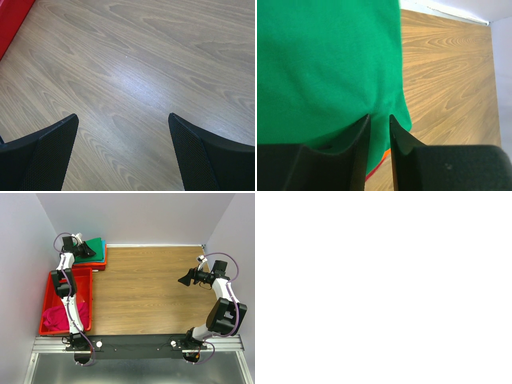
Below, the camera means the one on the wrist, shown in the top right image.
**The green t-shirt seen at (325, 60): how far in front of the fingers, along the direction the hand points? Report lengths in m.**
0.016 m more.

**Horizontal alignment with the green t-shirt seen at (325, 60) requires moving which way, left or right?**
For the green t-shirt seen at (325, 60), it's left.

